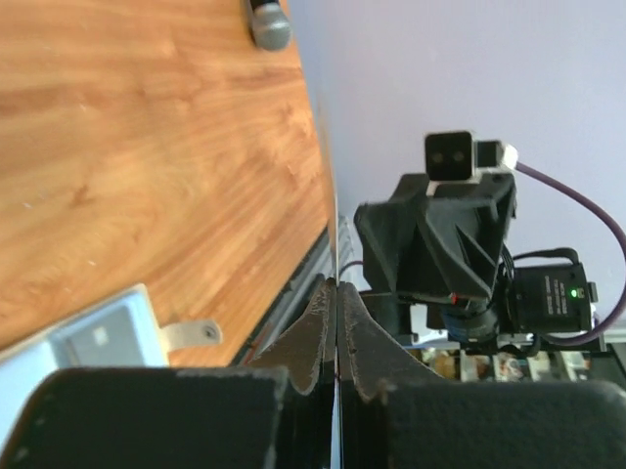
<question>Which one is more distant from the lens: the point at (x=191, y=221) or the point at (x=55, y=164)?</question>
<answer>point at (x=191, y=221)</answer>
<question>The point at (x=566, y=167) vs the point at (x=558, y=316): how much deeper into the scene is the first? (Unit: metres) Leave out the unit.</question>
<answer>0.381</answer>
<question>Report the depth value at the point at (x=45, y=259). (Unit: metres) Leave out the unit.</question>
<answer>0.261</answer>
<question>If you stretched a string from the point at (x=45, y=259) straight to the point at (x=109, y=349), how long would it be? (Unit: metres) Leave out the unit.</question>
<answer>0.070</answer>
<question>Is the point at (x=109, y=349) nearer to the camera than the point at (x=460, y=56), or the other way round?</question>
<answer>point at (x=109, y=349)</answer>
